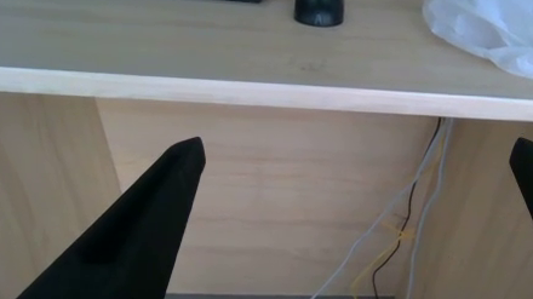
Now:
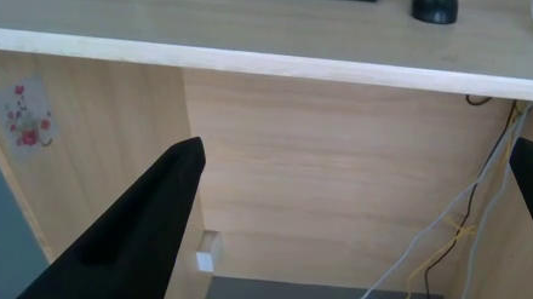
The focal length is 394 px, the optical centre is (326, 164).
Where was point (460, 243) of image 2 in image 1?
[406, 244]
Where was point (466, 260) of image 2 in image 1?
[411, 262]
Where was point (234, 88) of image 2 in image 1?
hidden
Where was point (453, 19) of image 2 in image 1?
[339, 21]
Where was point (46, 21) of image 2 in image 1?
out of view
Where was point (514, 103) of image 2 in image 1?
hidden
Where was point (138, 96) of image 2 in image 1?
[25, 111]
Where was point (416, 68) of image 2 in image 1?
[270, 82]
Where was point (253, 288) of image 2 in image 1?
out of view
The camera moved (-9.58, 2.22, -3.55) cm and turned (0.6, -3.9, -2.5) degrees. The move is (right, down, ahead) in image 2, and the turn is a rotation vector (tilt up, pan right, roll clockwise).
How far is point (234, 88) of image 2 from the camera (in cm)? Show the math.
In image 1: hidden, so can't triangulate
Estimated depth ≈ 82.4 cm
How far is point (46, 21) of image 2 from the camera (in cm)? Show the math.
In image 1: out of view, so can't triangulate
Estimated depth ≈ 35.2 cm
